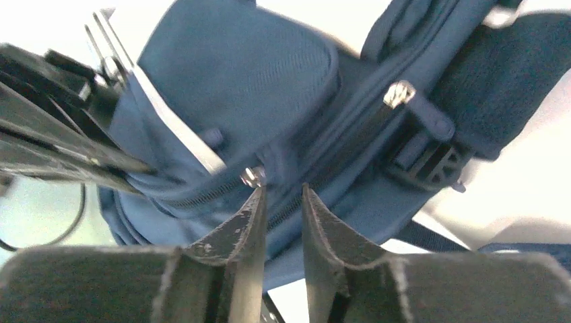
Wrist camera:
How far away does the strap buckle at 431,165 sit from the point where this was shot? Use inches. I'd say 6.3 inches.
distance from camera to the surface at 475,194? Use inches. About 8.1 inches.
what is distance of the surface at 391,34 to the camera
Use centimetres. Around 16.9 centimetres.
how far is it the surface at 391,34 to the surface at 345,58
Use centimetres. I get 2.9 centimetres.
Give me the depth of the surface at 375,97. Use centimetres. Approximately 16.9 centimetres.
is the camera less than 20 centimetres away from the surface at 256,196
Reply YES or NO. YES
